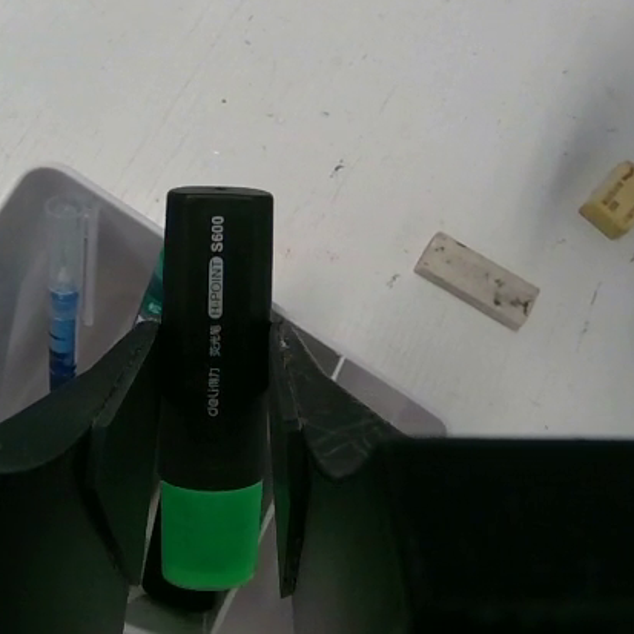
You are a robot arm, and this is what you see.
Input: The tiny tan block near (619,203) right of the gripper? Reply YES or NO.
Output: YES
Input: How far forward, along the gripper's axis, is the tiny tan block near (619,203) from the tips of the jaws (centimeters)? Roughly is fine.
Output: 13 centimeters
